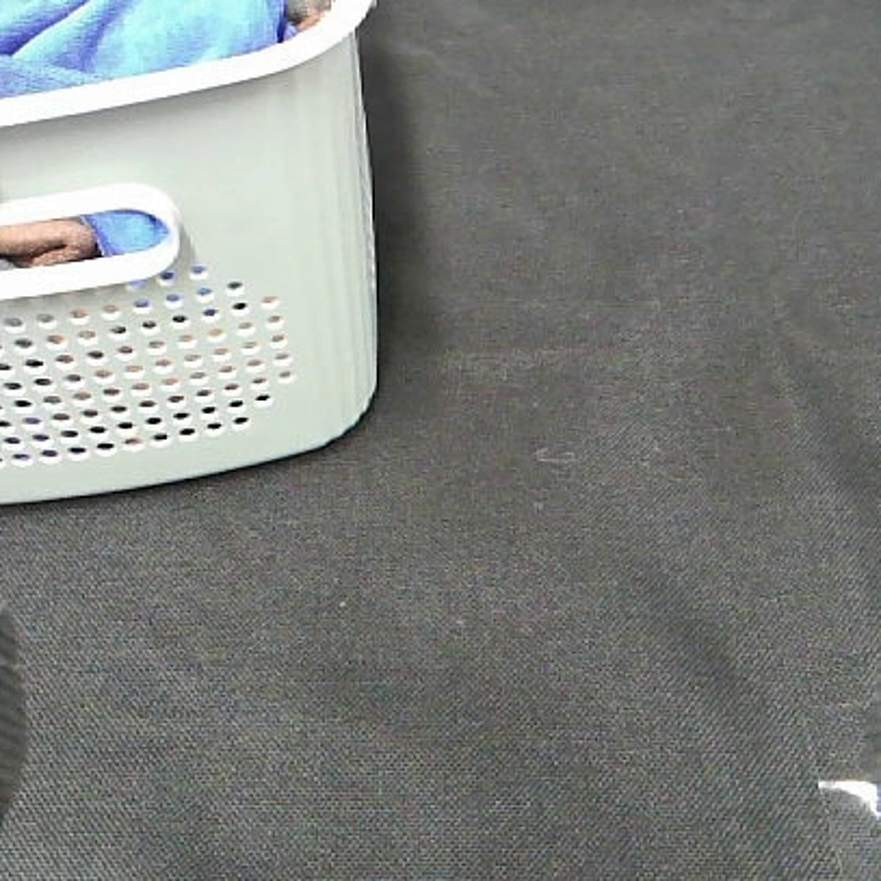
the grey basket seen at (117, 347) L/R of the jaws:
left
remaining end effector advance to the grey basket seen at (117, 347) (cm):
25.1
